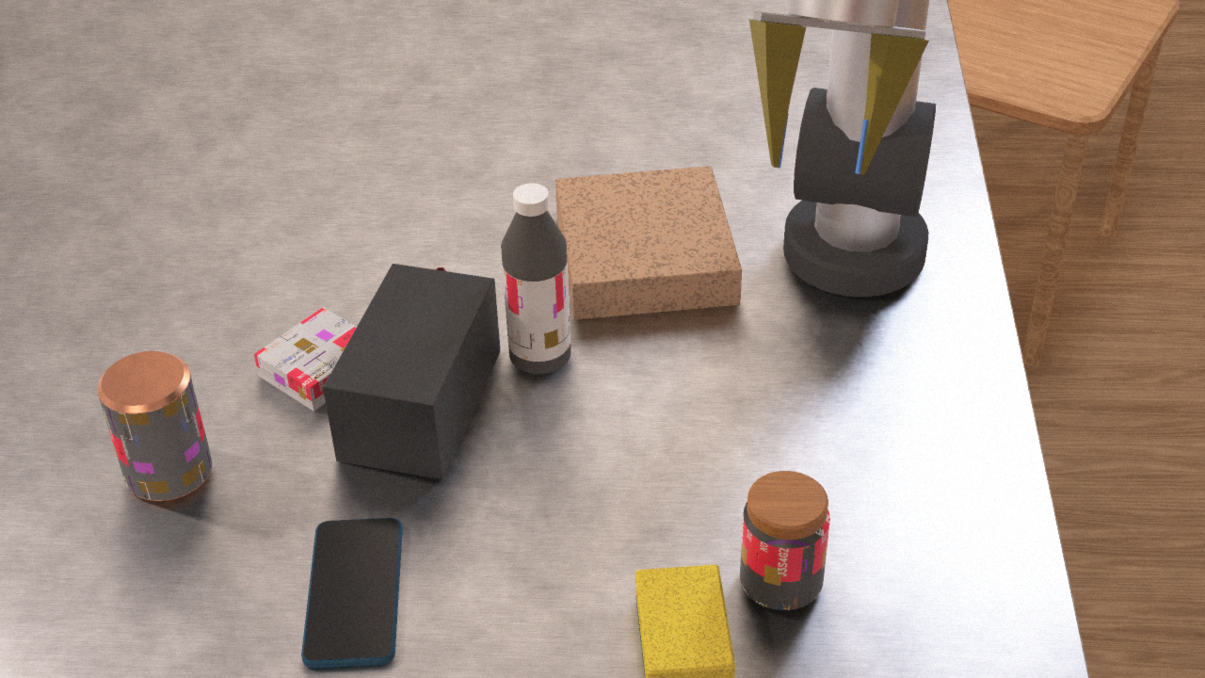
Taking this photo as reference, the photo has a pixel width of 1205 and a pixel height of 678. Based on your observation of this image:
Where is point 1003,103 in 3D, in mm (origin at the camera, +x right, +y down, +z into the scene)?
(560, -330, 2248)

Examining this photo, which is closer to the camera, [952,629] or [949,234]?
[952,629]

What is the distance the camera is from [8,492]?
1.36 metres

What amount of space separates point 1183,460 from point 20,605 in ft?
5.56

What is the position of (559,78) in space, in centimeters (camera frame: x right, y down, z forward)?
(-4.9, -29.8, 184.1)

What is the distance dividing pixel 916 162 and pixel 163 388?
26.88 inches

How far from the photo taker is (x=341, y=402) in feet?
4.37

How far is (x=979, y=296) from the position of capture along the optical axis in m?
1.53

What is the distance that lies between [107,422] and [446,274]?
318 mm

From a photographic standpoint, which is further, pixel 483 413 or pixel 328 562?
pixel 483 413

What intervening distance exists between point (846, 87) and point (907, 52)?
32.2cm

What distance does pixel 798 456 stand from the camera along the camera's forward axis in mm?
1379

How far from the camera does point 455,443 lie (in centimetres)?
138.5

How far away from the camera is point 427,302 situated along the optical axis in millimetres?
1405

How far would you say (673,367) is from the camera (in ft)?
4.81

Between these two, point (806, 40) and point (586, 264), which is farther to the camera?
point (806, 40)

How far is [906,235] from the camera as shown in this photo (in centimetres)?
155.1
